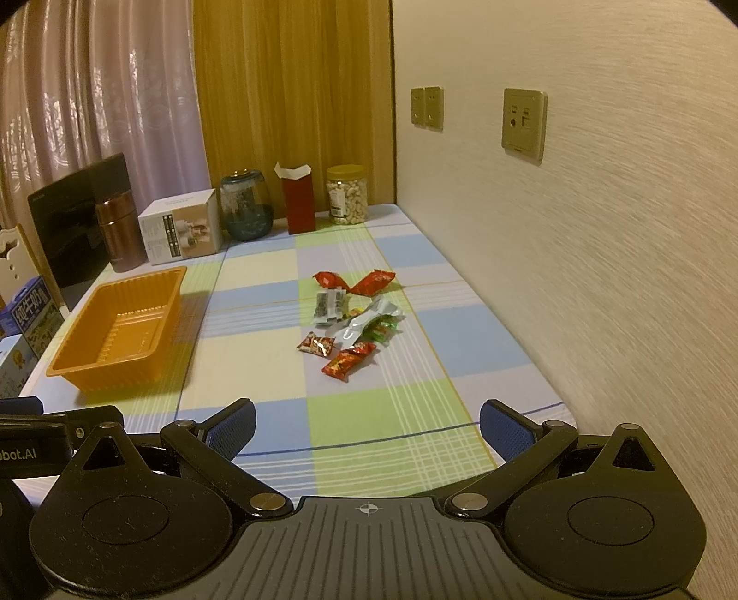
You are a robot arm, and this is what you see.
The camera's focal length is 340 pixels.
Prompt: please estimate depth for pixel 151,134
Response: Somewhere near 129.7 centimetres.

Prompt: Is pixel 329,336 nearer the camera than pixel 371,35, or is it the reverse?
Response: Going with pixel 329,336.

Prompt: For pixel 559,280 and pixel 102,300, which is farther from the camera?
Response: Pixel 102,300 is deeper.

Prompt: How much is the distance from pixel 102,300 to pixel 549,411?
Response: About 76.5 centimetres.

Prompt: Along the viewing direction, how far away is pixel 549,411?
Response: Pixel 549,411 sits about 35.4 centimetres away.

Prompt: what is distance of pixel 575,97 to the camera
Response: That's 24.7 centimetres.

